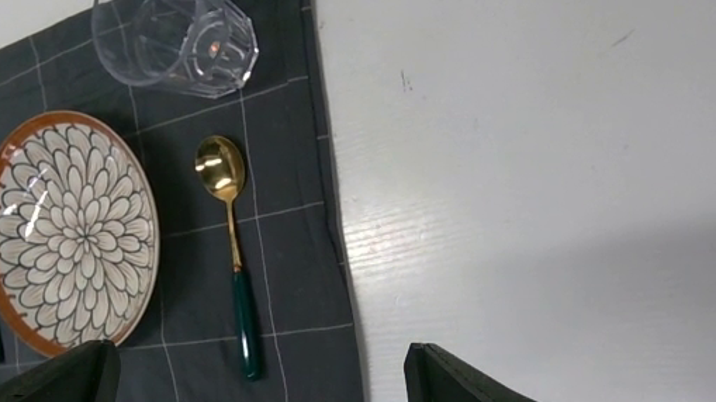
Operator: Tell me the along-axis distance from the gripper's tips to the cloth at column 182, row 388.
[1] 14.1 centimetres [2] 21.3 centimetres
Robot: 1
Operator: With respect to the gripper, is the plate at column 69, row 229 located on the left or on the right?
[1] right [2] left
Robot: 2
Operator: how far forward along the gripper's pointing direction is the gold spoon at column 220, row 167 relative to the finger tips
[1] 12.9 centimetres [2] 24.3 centimetres
Robot: 2
Operator: In image terms, is the cloth at column 182, row 388 left of the end effector?
[1] No [2] Yes
Robot: 2
Operator: Tell me whether the jaws would still fall short of the plate once pushed 10 centimetres along their axis.
[1] Yes [2] No
Robot: 1
Operator: Should the jaws be shifted right to match up with the gold spoon at column 220, row 167?
[1] Yes [2] No
Robot: 2
